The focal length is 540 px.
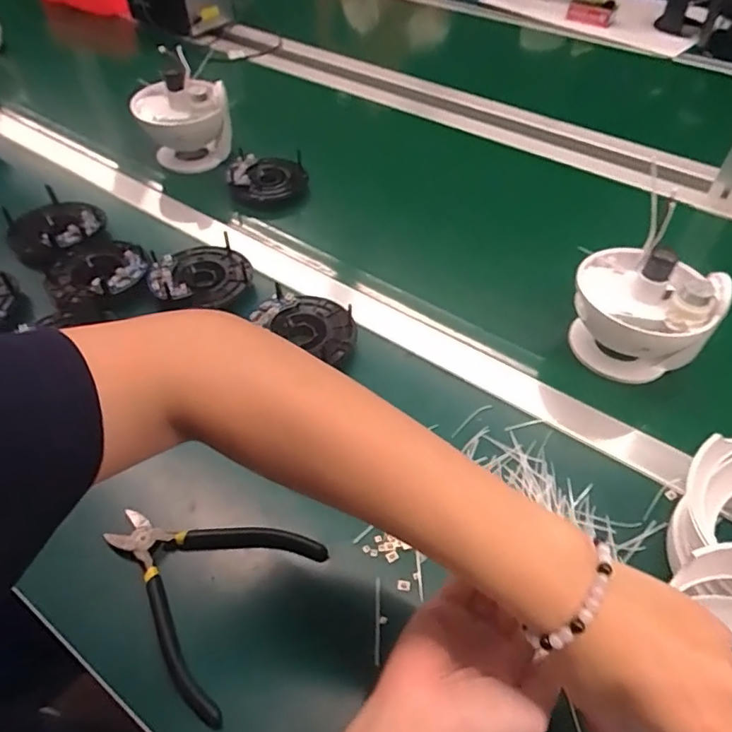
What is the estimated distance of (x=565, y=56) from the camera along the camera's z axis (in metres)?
1.39

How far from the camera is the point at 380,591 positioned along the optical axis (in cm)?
36.8

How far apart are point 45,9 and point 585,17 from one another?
3.982 feet

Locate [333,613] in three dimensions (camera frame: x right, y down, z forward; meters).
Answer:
(-0.024, 0.181, 0.393)

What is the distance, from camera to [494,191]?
0.91 metres

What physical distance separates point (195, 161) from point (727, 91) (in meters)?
1.09

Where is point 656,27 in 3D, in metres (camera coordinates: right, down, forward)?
(0.665, -0.777, 1.233)

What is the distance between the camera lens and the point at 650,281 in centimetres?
47.5

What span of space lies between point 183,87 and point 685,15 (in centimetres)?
110.9

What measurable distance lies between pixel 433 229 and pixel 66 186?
59.7cm

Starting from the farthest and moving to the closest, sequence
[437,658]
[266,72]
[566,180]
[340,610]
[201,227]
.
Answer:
[266,72] > [566,180] > [201,227] > [340,610] > [437,658]

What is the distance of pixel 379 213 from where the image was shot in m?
1.04

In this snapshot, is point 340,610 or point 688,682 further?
point 340,610

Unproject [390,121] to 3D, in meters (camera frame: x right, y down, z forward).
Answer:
(0.042, -0.416, 0.917)

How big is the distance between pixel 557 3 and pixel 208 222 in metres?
1.20

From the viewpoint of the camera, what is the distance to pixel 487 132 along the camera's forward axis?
84.9 centimetres

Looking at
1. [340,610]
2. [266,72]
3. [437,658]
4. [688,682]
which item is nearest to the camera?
[688,682]

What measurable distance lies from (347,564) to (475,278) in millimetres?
732

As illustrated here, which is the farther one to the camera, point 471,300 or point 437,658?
point 471,300

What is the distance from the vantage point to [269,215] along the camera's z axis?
0.68 metres

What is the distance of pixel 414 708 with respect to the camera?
253 mm

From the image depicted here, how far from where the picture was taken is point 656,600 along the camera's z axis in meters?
0.24

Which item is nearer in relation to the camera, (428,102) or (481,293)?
(428,102)
